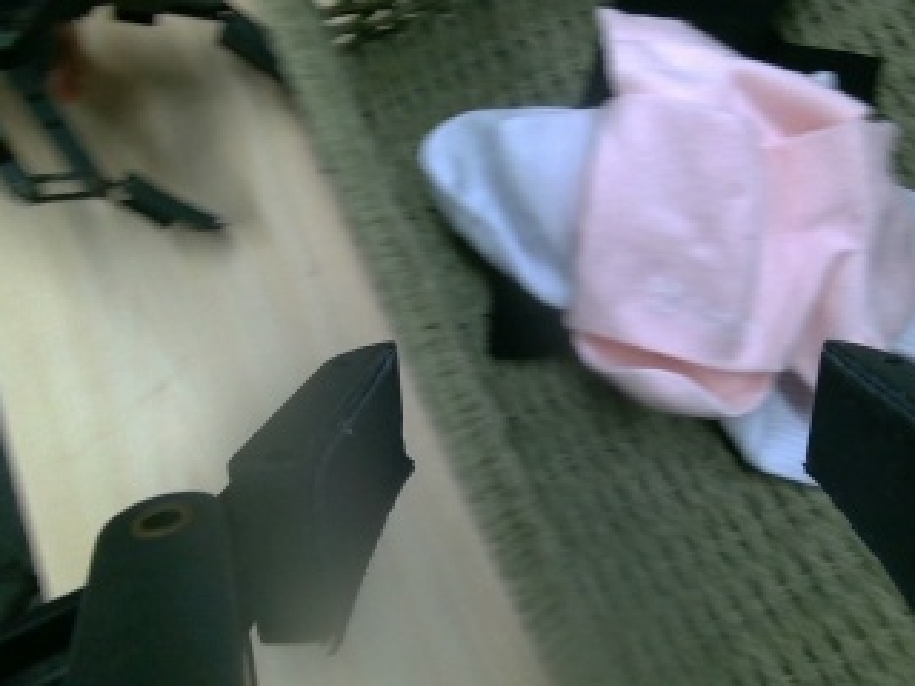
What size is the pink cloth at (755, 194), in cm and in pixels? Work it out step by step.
Actual size ≈ 11.9 cm
Edges: (731, 416), (770, 67)
Apparent size = √((770 − 731)² + (416 − 67)²) = 351 px
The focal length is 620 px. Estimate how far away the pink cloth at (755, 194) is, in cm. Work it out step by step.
Distance from the camera = focal length × actual size ÷ apparent size = 620 × 11.9 ÷ 351 = 21.0 cm
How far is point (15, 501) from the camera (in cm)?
35.4
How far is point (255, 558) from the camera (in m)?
0.067
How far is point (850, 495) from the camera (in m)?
0.088
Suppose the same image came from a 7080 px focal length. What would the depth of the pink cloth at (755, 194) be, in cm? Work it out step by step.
Distance from the camera = focal length × actual size ÷ apparent size = 7080 × 11.9 ÷ 351 = 240.0 cm
